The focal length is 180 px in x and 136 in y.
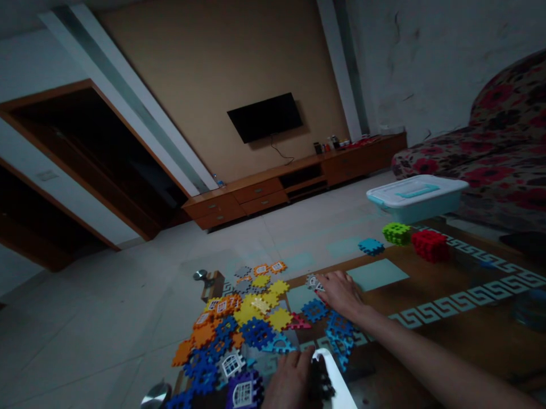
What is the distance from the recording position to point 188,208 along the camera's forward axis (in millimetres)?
1835

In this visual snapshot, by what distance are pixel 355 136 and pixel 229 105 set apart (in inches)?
61.84

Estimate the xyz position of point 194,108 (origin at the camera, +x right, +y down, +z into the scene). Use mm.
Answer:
(-794, -1276, 1785)

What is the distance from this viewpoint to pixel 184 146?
1.844 metres

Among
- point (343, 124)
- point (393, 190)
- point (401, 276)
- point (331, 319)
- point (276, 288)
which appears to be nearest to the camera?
point (331, 319)

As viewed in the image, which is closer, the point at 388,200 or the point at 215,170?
the point at 388,200

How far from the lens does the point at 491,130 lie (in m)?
1.094

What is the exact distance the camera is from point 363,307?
0.351 m

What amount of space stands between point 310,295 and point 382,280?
18.8 cm

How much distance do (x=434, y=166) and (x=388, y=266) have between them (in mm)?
899

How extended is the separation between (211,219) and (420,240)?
6.282 feet

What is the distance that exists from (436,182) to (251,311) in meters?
0.789

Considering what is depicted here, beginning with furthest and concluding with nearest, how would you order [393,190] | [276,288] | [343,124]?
1. [343,124]
2. [393,190]
3. [276,288]

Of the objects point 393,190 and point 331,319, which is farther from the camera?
point 393,190

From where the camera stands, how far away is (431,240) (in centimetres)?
42.7

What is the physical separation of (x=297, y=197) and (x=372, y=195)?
1533 millimetres

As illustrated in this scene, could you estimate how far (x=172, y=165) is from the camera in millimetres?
1925

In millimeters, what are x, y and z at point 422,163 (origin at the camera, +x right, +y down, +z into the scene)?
(848, -309, 1002)

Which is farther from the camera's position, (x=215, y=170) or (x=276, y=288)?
(x=215, y=170)

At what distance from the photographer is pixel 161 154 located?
1837mm

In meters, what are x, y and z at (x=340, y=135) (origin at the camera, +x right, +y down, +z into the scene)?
(0.867, -1.186, 2.288)

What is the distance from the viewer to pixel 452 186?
0.562 metres

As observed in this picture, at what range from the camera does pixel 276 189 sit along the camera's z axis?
1962 millimetres
